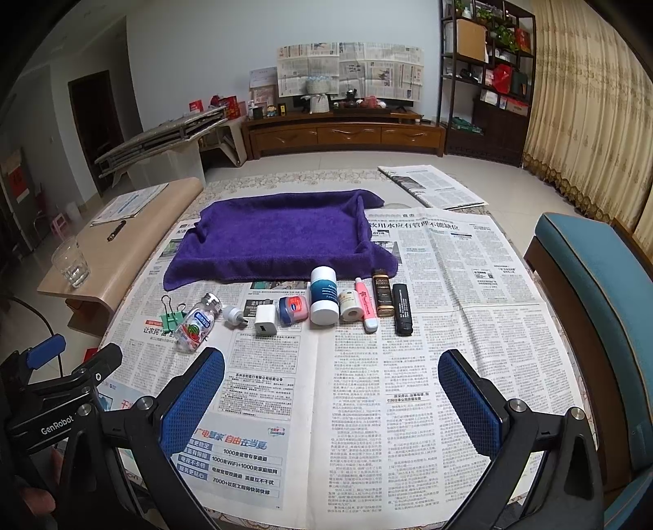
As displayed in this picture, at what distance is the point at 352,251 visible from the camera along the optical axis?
413mm

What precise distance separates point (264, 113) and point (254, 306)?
2.216 m

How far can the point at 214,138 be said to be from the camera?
1848mm

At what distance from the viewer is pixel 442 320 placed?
31.7cm

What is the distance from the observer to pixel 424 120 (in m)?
1.988

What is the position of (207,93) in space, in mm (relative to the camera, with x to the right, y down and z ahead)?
(-1299, -1939, 1856)

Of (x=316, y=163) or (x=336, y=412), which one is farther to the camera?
(x=316, y=163)

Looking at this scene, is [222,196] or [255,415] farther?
[222,196]

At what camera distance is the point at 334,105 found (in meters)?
1.802

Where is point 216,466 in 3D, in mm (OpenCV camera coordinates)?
(-122, 200, 192)

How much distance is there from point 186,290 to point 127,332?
13.7 cm

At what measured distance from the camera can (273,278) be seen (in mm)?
378

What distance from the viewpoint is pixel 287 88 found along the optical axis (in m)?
1.727

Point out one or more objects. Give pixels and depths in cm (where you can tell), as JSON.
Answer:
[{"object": "black bar", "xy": [402, 309], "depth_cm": 31.9}, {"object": "green binder clip", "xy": [172, 316], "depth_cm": 33.2}, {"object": "clear bottle", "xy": [198, 324]}, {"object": "round white plug", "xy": [235, 315], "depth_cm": 31.1}, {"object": "folded newspaper", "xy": [432, 184], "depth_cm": 60.7}, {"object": "white charger cube", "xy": [265, 320], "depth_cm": 29.8}]

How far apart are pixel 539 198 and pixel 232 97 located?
2903 mm

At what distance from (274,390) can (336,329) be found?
0.109 m

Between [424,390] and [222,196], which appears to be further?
[222,196]

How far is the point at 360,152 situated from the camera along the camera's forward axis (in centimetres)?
204.1
